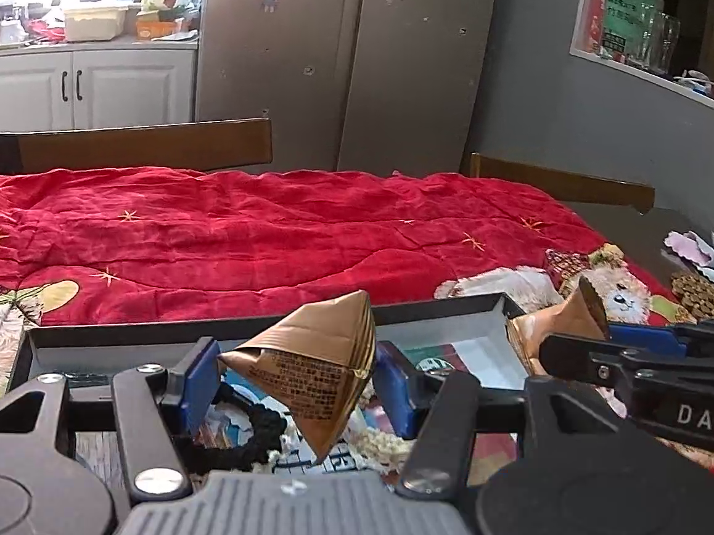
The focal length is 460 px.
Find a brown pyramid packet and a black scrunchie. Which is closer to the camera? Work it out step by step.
Brown pyramid packet: at (312, 362), depth ~ 13.4 cm
Black scrunchie: at (268, 423), depth ~ 20.8 cm
Comparison: 13.4 < 20.8
Answer: brown pyramid packet
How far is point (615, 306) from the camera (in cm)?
37.3
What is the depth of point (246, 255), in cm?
38.5
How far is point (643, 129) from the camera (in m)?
0.86
